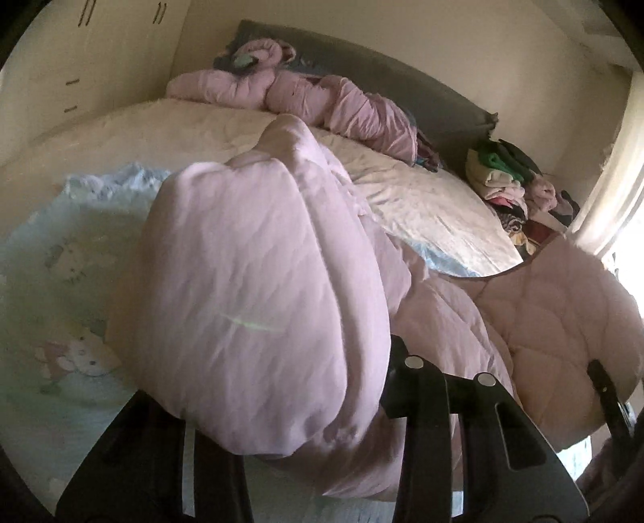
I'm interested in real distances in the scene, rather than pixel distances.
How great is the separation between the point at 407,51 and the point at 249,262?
7.056 feet

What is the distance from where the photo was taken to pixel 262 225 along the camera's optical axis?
0.066 meters

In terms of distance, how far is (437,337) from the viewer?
4.55 inches

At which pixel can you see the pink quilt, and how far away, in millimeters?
(249, 306), 60 millimeters

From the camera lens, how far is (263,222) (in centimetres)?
6.7

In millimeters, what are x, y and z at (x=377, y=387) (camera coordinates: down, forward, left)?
(41, 69, -17)

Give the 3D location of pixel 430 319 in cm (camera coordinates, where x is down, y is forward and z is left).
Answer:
(3.4, 12.5, -6.0)

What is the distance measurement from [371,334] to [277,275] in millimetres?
33

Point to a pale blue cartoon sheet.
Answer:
(60, 282)

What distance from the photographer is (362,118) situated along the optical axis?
1.016 m

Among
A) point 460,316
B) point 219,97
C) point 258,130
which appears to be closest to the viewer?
point 460,316

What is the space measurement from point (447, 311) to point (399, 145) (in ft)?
3.635

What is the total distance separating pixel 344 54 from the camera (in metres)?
1.337

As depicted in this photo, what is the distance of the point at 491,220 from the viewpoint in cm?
100.5

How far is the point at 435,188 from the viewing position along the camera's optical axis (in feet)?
3.288

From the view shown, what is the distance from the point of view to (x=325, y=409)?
0.201 ft

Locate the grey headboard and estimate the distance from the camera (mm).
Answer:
(402, 77), 1381 mm

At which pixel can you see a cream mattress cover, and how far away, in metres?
(201,125), 0.713 metres

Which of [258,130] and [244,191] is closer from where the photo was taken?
[244,191]

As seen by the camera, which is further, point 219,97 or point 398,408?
point 219,97

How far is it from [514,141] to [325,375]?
2.545m
